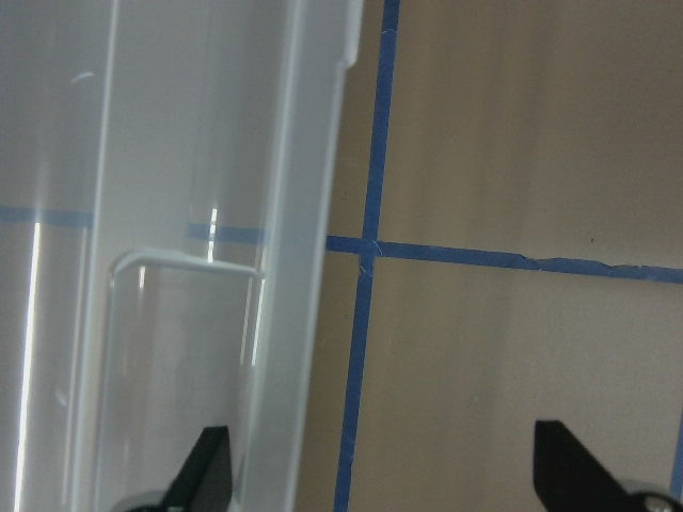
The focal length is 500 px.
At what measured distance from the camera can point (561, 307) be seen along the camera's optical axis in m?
0.335

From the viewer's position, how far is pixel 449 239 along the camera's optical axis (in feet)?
1.069

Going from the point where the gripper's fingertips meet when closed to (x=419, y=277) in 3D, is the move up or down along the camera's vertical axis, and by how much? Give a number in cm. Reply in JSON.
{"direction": "up", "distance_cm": 4.3}

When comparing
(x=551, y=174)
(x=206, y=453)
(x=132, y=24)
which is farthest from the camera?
(x=551, y=174)

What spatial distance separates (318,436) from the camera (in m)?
0.332

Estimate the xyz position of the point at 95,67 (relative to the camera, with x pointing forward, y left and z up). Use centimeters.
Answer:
(30.1, 15.1, 11.5)

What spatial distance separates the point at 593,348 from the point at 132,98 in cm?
34.2

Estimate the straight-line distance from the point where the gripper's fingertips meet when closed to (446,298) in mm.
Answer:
181

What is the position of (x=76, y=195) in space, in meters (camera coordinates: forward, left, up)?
(0.307, 0.166, 0.037)

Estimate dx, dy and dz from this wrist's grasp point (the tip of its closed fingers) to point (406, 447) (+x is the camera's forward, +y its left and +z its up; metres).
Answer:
(0.177, -0.031, -0.073)

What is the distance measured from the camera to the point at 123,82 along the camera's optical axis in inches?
11.92

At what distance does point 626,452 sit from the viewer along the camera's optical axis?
1.143ft

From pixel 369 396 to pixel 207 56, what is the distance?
9.49 inches

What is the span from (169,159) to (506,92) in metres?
0.218

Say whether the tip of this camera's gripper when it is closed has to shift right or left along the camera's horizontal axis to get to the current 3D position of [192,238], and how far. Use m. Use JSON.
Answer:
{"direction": "left", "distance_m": 0.107}

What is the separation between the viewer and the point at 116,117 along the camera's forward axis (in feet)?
0.999

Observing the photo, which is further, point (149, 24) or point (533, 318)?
point (533, 318)

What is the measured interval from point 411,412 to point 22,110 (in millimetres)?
311

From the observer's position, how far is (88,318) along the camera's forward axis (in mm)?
315

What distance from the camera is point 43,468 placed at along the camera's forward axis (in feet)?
1.054

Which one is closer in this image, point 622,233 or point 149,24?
point 149,24

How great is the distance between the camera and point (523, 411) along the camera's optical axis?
1.117 ft

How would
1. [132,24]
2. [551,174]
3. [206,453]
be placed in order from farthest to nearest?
[551,174] → [132,24] → [206,453]

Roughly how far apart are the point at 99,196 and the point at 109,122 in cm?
4.6

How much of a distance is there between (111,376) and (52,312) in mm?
54

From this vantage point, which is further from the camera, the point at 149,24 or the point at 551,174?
the point at 551,174

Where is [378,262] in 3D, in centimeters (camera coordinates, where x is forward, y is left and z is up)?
(32.4, -2.3, -0.5)
